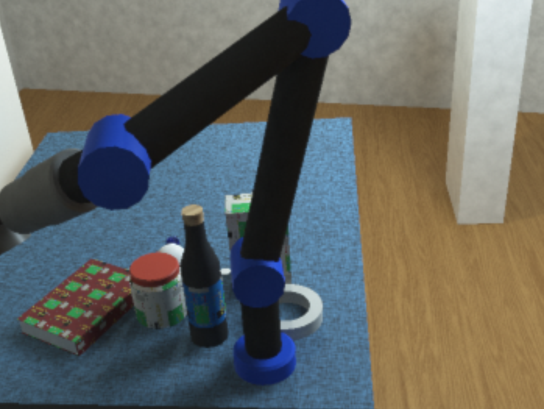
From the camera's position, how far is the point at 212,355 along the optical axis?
1.102m

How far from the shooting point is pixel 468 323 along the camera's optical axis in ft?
7.791

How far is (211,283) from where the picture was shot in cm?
106.1

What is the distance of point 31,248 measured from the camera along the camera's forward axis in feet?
4.573

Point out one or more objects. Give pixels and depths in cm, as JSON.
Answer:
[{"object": "book", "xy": [80, 308], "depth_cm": 117.2}, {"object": "bottle", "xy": [201, 283], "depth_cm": 105.4}, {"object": "jar", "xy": [158, 291], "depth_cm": 111.8}]

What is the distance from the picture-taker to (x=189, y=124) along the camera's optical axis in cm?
73.4

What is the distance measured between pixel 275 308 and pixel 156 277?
0.217 meters

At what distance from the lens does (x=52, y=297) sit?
1203 millimetres

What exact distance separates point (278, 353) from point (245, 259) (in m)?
0.172

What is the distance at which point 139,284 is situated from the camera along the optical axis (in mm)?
1120

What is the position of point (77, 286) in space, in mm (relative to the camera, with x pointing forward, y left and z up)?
(1226, 334, -140)

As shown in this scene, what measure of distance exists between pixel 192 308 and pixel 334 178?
0.572 metres

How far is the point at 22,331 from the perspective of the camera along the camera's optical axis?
3.845 feet

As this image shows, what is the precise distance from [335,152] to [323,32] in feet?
2.853

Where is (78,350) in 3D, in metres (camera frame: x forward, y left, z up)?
(1.110, 0.302, -0.228)
